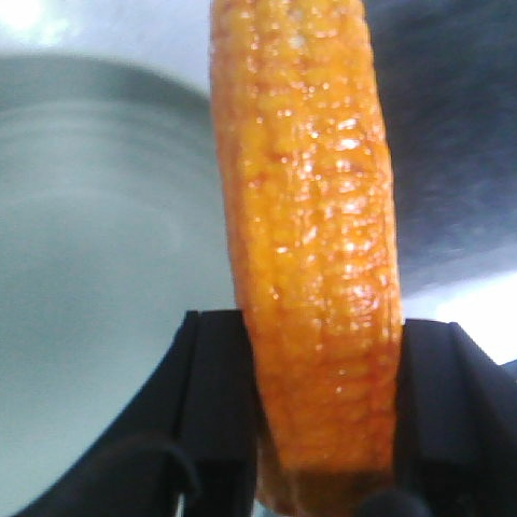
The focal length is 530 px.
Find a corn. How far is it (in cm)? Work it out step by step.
Position in the image: (304, 151)
Opposite edges: (232, 263), (394, 243)
Size in the image = sqrt((394 - 232)^2 + (263 - 243)^2) = 163 px
Real size: about 3.1 cm
Distance = focal length * real size / size in the image = 530 * 3.1 / 163 = 10.1 cm
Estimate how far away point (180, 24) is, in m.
0.20
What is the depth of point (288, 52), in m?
0.10
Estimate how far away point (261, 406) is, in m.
0.10
